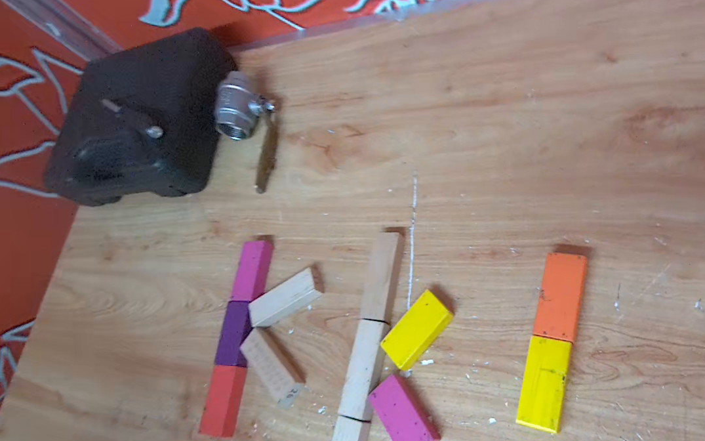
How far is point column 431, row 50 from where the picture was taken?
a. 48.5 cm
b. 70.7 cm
a
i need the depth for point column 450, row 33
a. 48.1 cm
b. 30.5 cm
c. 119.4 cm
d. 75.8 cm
a
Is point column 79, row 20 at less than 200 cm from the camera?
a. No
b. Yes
b
